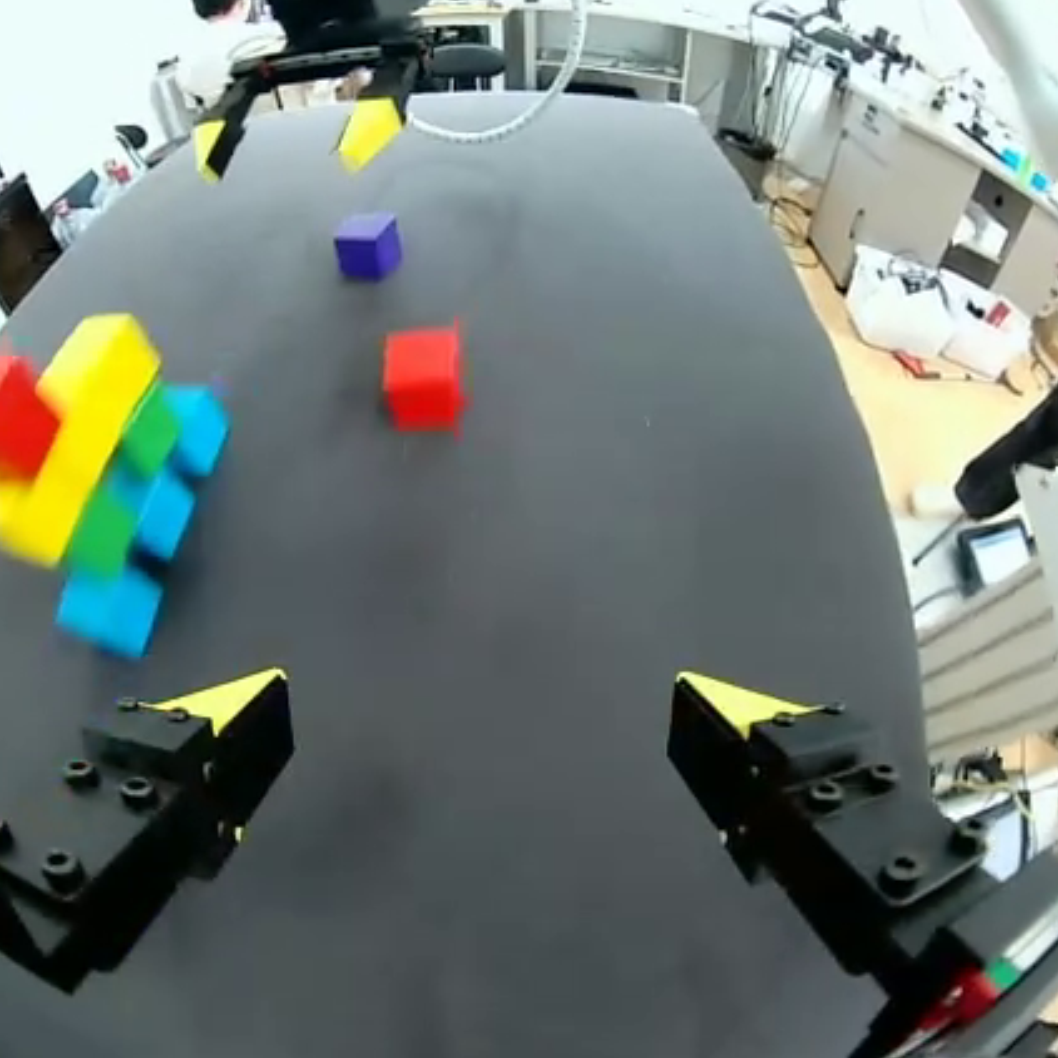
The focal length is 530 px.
Give me the width of the red cube seen at x=422, y=389, please. Report lengths in centimeters. Number only.
3.1
The blue cube seen at x=111, y=612 to the red cube seen at x=422, y=389, how far, in centimeters? Number only.
15.6
Along the viewing direction, how far away is the green cube seen at x=156, y=427, in centimeters? Number only.
18.6
What's the physical length of the red cube seen at x=422, y=389, in centimeters? Number only.
4.5
